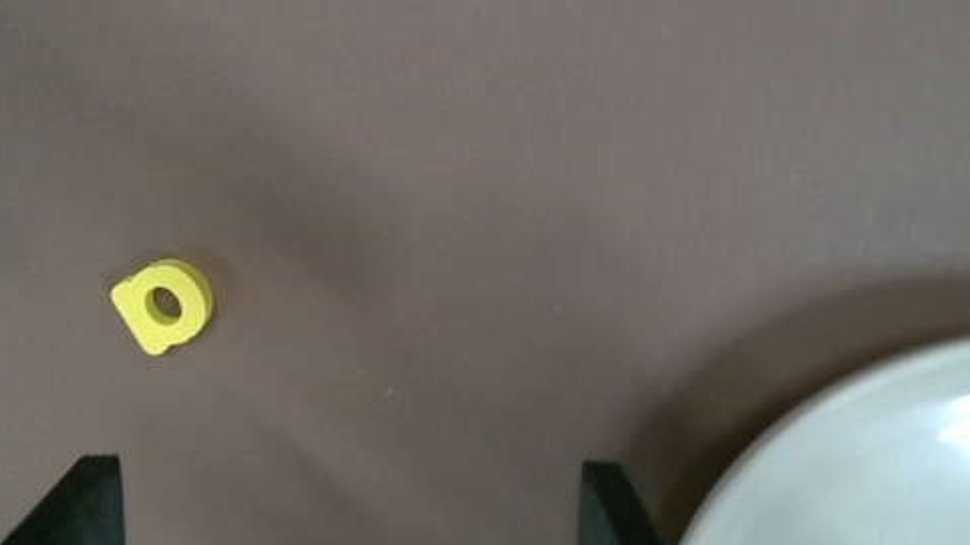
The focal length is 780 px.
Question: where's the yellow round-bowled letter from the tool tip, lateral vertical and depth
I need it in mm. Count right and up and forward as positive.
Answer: [-61, 19, 71]

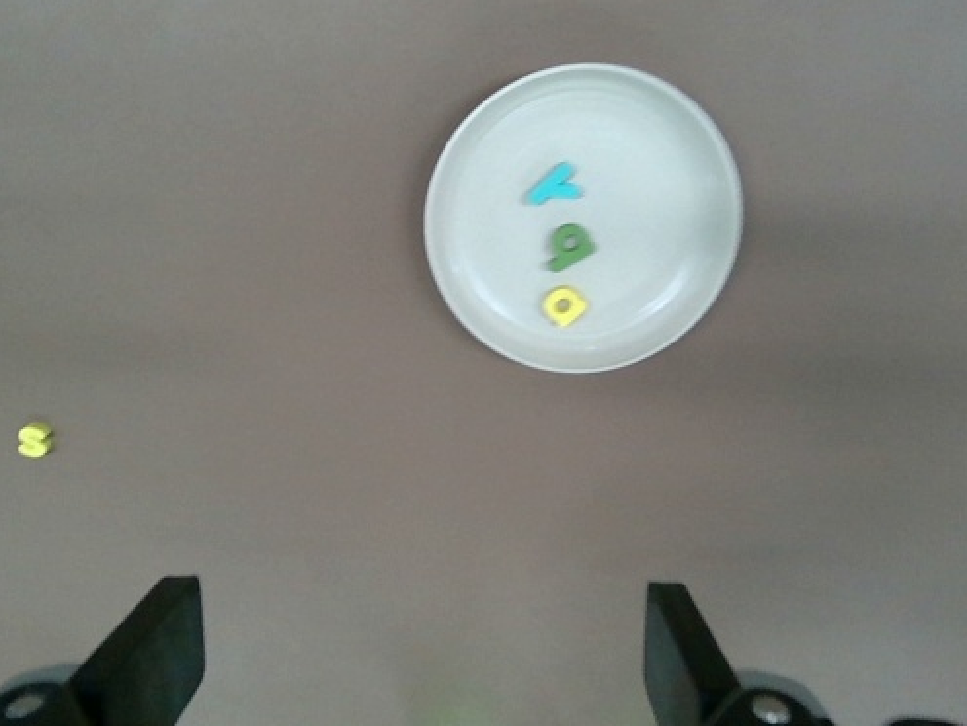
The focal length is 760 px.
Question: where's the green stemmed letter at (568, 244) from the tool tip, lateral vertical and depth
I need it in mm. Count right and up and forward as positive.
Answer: [72, 72, 346]

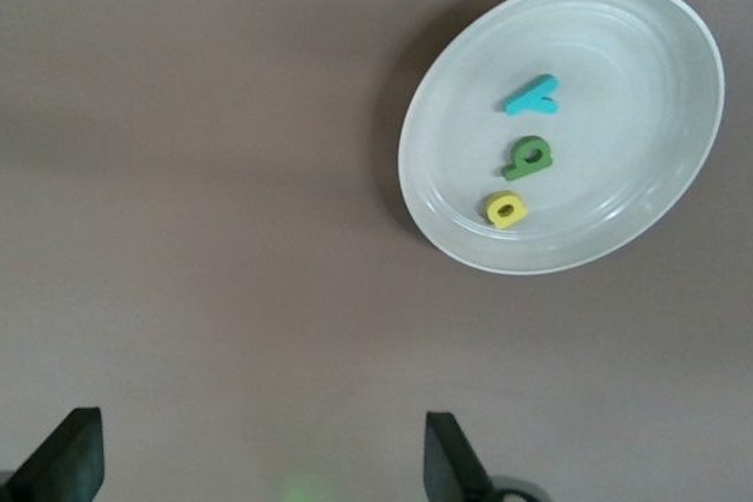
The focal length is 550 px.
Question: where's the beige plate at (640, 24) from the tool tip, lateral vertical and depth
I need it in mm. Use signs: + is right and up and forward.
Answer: [206, 157, 167]

